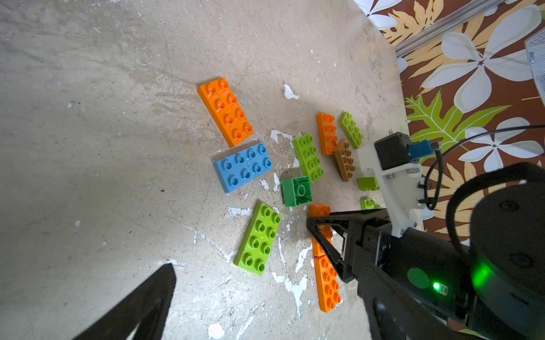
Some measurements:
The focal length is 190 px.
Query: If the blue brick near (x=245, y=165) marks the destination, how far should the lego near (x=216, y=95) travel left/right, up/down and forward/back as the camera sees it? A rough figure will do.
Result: right by 3 cm, down by 7 cm, forward by 1 cm
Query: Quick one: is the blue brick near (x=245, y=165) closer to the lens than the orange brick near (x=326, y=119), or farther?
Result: closer
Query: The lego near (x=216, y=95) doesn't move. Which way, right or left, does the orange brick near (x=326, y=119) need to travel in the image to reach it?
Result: left
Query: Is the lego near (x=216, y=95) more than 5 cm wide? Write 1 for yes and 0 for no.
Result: 0
